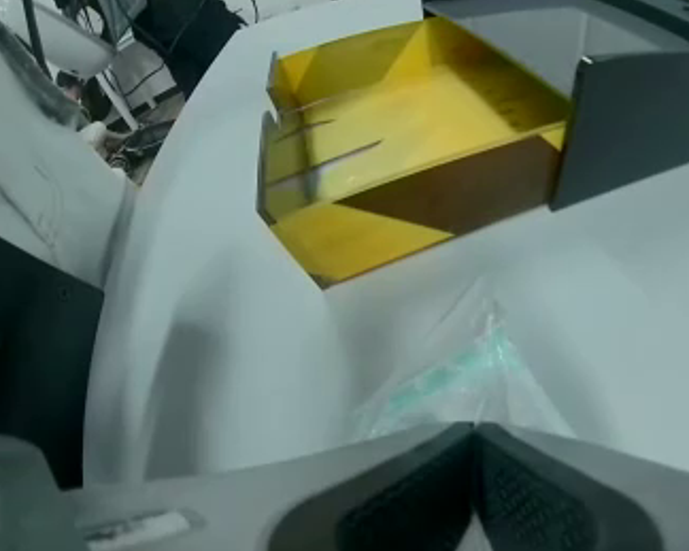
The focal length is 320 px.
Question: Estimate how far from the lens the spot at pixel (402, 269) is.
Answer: 0.15 metres

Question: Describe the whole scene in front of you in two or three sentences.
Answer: A white surface fills most of the view, with an open-topped yellow tray or drawer-like container and dark grey panels beside it. A clear plastic bag with a pale green band lies in front of my dark gripper fingers. In the background at the upper left there is clutter, including cables and dark items.

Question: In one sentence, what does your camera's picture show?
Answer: It shows my gripper over a white surface, facing a clear plastic bag and an open drawer-like container.

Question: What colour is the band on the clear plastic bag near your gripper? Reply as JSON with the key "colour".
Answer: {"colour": "pale green"}

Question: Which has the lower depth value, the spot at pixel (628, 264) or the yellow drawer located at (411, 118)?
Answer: The spot at pixel (628, 264)

